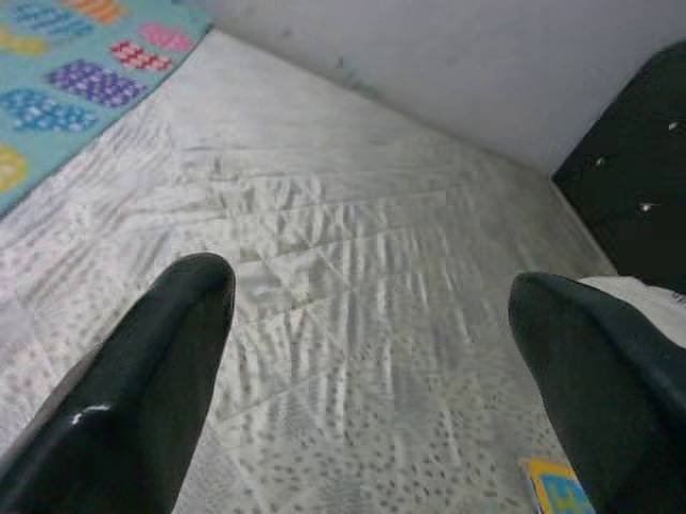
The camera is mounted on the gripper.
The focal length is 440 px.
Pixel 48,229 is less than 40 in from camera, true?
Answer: Yes.
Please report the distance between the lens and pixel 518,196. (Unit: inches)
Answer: Approximately 48.8 in.
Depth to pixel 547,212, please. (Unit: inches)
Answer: Approximately 48.9 in.
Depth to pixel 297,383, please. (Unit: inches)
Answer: Approximately 19.4 in.
